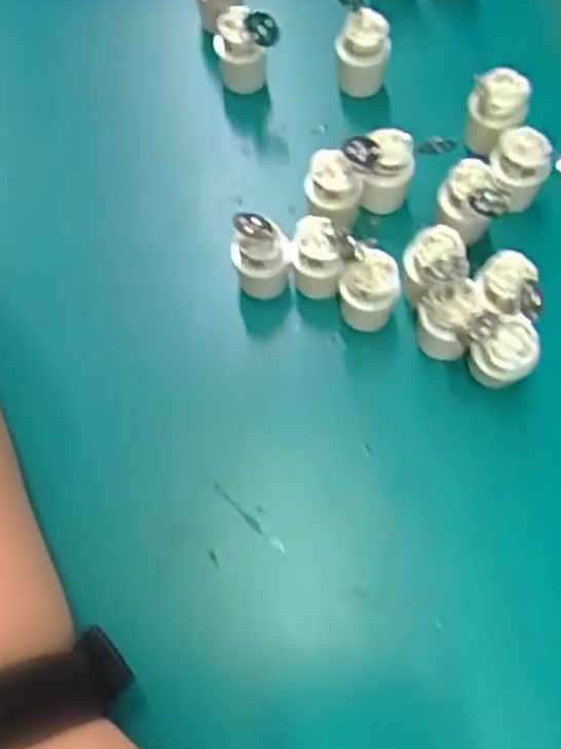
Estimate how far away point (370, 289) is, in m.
0.259
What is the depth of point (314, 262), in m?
0.264
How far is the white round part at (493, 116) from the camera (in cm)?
28.5
